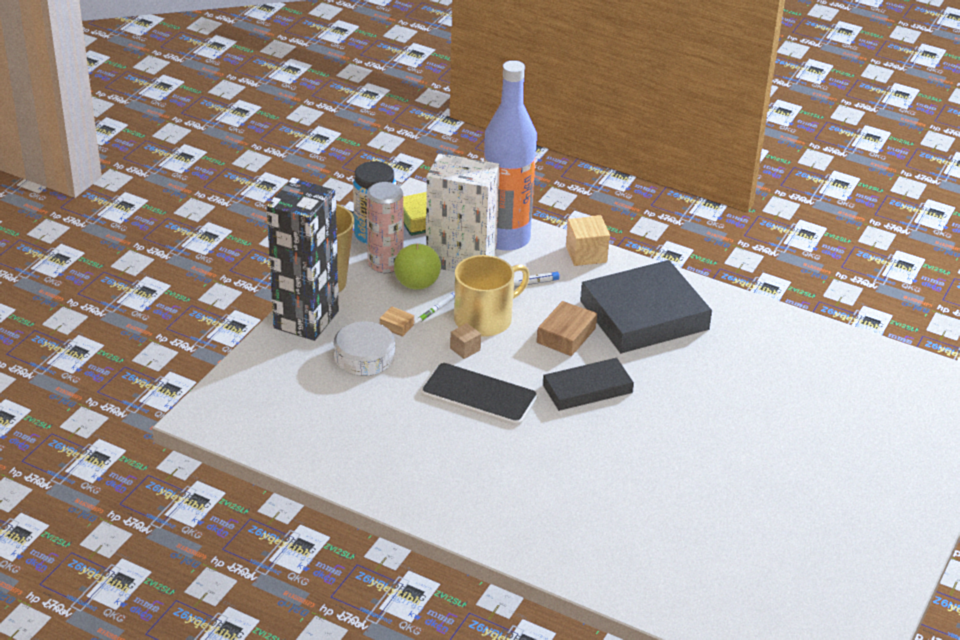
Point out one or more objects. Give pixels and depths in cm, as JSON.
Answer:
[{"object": "box", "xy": [645, 306], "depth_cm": 255.2}]

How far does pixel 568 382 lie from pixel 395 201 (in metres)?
0.38

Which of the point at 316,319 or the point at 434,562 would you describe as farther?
the point at 434,562

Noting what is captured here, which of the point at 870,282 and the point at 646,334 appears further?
the point at 870,282

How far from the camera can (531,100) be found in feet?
14.48

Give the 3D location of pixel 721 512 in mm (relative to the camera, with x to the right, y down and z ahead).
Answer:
(310, 247, 2287)

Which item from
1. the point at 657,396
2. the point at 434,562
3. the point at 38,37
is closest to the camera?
the point at 657,396

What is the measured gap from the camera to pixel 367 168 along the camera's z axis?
266.2 cm

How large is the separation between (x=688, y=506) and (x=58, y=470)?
65.46 inches

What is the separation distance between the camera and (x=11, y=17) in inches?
157.72

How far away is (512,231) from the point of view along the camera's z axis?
2689mm

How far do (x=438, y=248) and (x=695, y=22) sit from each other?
5.320ft

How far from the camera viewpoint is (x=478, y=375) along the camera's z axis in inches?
97.25

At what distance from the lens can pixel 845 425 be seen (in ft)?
7.95

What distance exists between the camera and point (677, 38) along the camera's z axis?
4.11 meters

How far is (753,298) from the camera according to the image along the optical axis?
8.646ft

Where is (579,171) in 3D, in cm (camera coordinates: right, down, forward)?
(24.6, -36.7, 440.4)

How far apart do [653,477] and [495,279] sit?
0.42 meters
